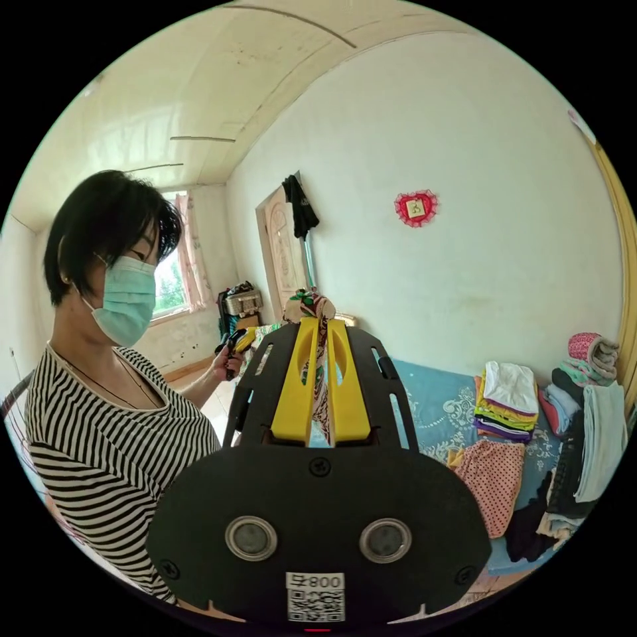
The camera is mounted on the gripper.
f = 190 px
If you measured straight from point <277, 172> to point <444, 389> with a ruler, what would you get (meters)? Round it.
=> Around 2.47 m.
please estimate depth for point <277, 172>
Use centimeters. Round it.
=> Around 161 cm.
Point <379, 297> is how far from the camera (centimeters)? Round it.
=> Around 130 cm.
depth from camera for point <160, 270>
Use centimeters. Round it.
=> Around 221 cm.
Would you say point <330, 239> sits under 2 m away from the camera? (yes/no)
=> Yes.
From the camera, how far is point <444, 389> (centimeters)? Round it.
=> Around 91 cm.
